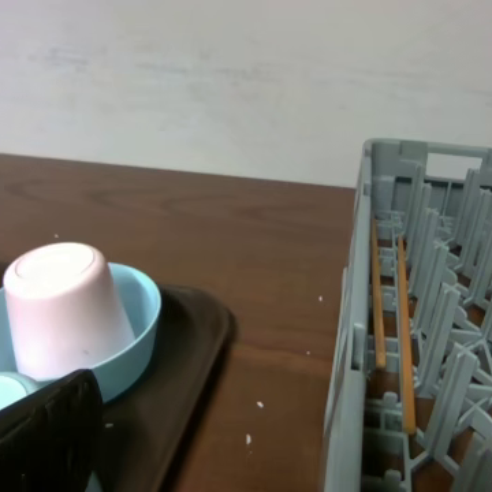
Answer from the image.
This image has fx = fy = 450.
Measured at the fingertips, my distance to the white cup is 21 centimetres.
